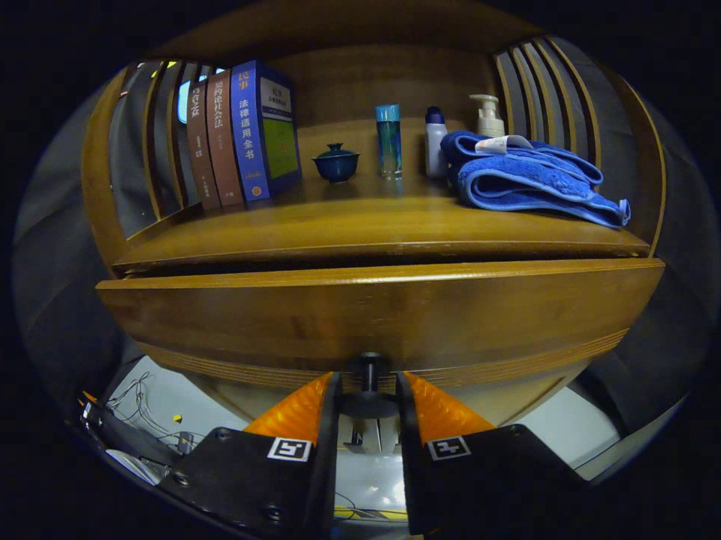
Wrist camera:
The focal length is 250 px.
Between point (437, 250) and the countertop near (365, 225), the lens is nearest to point (437, 250).
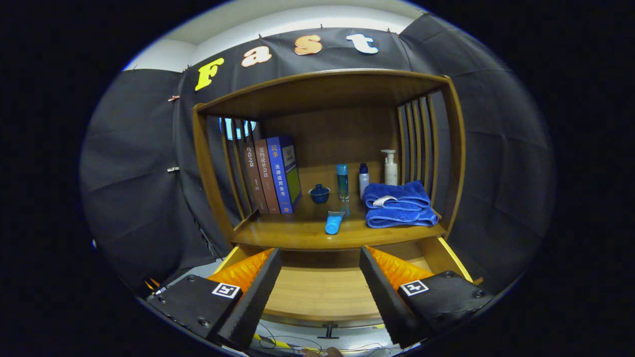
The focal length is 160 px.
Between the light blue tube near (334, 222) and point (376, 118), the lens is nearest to the light blue tube near (334, 222).
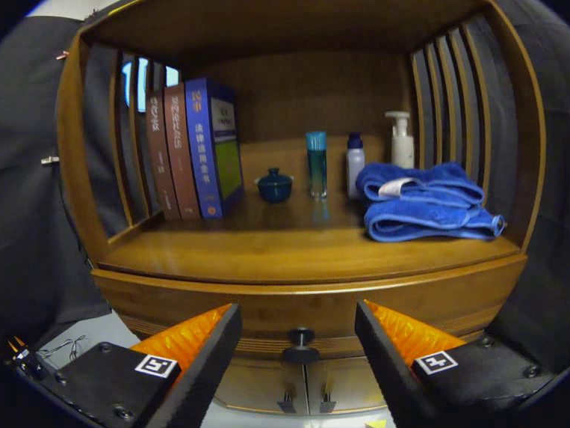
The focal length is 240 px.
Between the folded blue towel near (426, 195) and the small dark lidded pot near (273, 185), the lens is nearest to the folded blue towel.
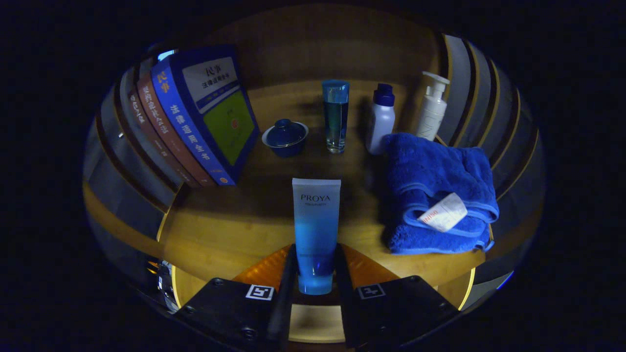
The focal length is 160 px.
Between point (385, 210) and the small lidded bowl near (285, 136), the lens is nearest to point (385, 210).
